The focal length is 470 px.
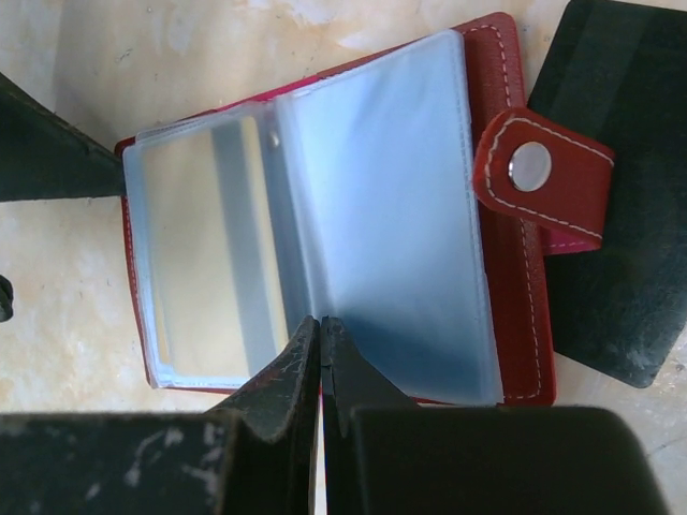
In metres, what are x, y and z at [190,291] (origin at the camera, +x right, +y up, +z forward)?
(-0.056, -0.012, 0.169)

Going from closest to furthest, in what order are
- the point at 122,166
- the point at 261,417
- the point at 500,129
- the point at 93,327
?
the point at 261,417 → the point at 500,129 → the point at 122,166 → the point at 93,327

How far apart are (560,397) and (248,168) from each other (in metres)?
0.115

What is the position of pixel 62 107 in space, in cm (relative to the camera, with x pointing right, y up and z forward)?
(-12.8, 6.8, 20.9)

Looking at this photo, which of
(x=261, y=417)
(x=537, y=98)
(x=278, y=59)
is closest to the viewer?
(x=261, y=417)

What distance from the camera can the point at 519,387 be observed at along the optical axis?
0.121 metres

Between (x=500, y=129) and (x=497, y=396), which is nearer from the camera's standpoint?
(x=500, y=129)

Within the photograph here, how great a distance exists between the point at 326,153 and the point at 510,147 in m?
0.061

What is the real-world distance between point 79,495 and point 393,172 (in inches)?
4.45

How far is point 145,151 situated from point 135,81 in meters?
0.036

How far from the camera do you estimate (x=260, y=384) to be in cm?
8.9

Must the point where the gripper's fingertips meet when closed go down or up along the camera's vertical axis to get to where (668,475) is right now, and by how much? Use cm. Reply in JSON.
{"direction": "down", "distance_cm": 3.3}

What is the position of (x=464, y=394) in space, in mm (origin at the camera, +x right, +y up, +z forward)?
(32, -37, 124)

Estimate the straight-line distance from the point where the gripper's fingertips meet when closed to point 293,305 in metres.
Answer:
0.012

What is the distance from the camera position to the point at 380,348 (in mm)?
137

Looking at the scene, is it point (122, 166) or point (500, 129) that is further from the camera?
point (122, 166)

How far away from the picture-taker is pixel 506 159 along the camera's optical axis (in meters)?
0.096

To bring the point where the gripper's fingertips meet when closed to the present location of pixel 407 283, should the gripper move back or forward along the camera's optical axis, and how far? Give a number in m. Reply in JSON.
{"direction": "back", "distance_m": 0.018}

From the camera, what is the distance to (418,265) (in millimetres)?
129

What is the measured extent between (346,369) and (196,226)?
0.093 meters

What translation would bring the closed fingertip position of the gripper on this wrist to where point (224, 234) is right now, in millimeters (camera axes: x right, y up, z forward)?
(-34, 29, 10)

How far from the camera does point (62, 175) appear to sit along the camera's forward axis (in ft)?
0.594

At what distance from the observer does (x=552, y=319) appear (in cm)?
12.4

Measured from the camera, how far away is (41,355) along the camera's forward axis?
0.784ft

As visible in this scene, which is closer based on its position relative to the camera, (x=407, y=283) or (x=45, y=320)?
(x=407, y=283)

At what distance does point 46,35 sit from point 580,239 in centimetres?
23.7

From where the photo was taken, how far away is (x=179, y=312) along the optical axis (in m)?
0.173
